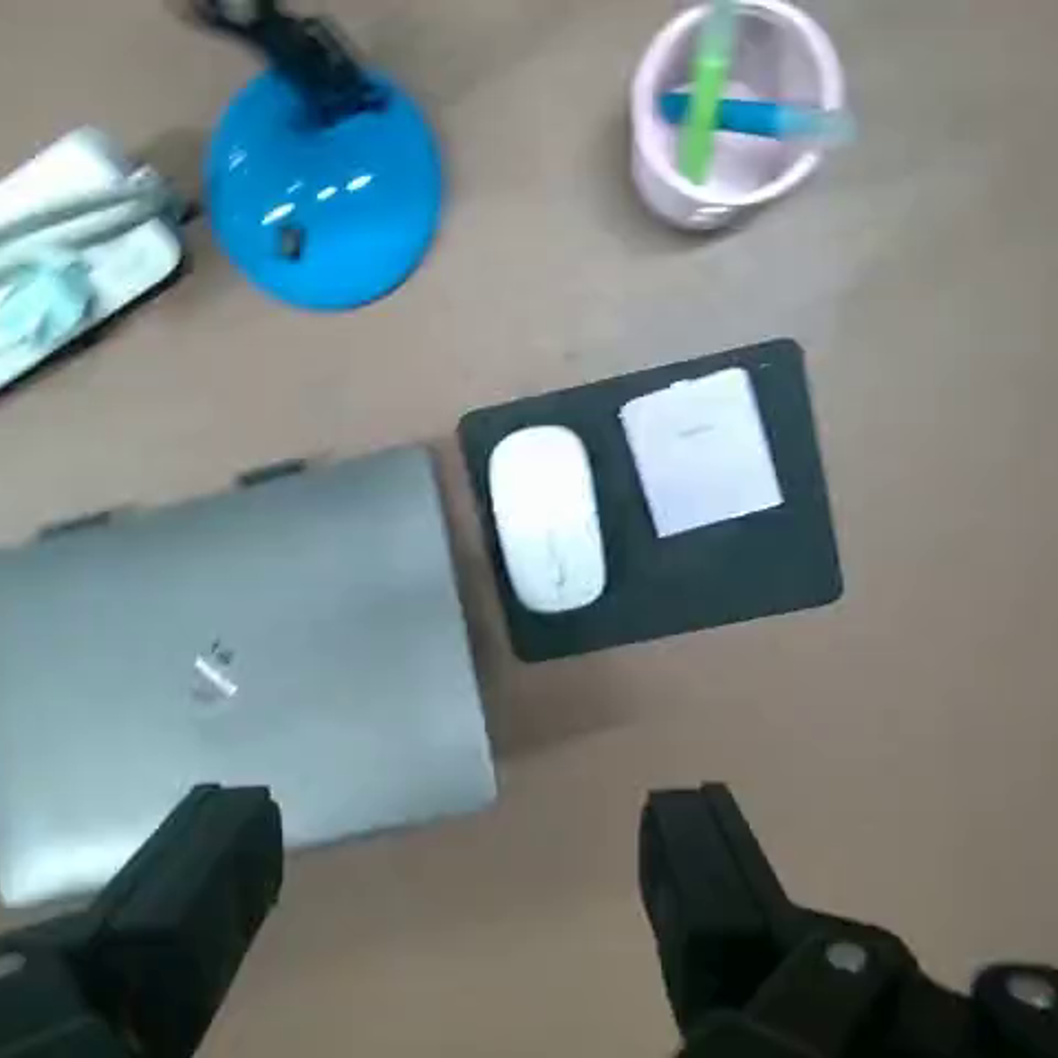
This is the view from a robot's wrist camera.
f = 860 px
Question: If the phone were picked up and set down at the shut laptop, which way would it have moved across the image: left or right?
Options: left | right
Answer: left

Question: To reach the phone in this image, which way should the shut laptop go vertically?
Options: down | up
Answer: up

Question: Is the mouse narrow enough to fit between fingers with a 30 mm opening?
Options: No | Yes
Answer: No

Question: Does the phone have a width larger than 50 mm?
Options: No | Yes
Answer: Yes

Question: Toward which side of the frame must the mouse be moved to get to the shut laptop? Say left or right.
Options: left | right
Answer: left

